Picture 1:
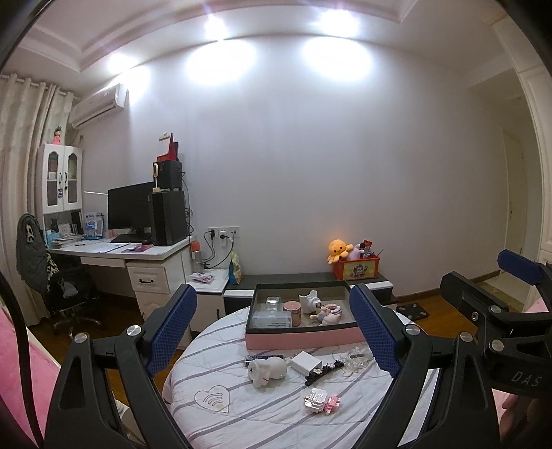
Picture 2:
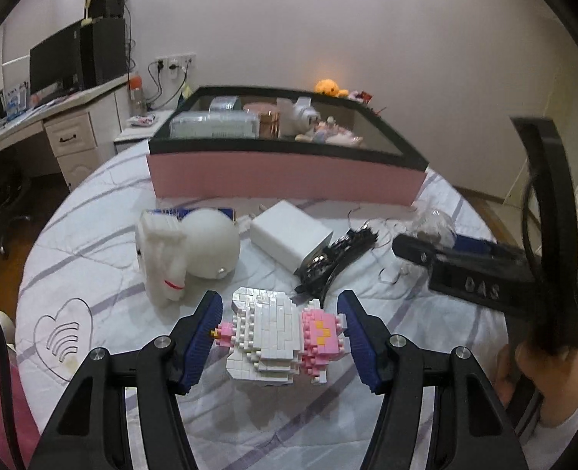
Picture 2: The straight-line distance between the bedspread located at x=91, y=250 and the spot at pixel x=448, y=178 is 2.35 m.
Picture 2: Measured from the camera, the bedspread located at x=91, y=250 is 0.14 m away.
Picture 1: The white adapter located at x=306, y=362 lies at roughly 0.33 m from the camera.
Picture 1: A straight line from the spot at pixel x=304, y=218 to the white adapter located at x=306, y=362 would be 1.29 m long.
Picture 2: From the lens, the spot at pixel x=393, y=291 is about 0.16 m away.
